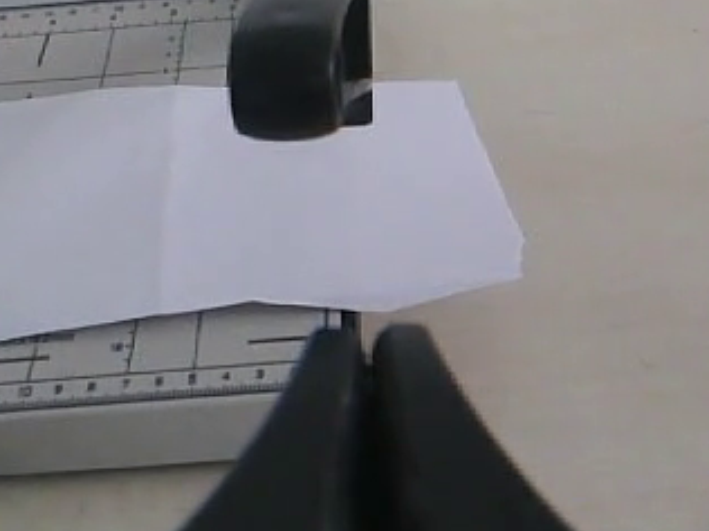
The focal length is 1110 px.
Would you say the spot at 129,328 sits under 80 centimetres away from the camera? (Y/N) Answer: Y.
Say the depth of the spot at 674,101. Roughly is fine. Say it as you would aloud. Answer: Forty-five centimetres.
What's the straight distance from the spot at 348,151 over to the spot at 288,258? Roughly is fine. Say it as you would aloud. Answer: Five centimetres.
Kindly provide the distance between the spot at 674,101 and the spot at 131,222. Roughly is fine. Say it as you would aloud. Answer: Twenty-two centimetres.
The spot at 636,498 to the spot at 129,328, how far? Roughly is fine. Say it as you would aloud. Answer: Sixteen centimetres.
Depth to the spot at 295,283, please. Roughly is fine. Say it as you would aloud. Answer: Thirty-six centimetres.
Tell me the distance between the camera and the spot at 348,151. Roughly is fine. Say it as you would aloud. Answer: Thirty-nine centimetres.
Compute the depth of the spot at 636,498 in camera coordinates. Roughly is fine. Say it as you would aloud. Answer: Thirty-four centimetres.
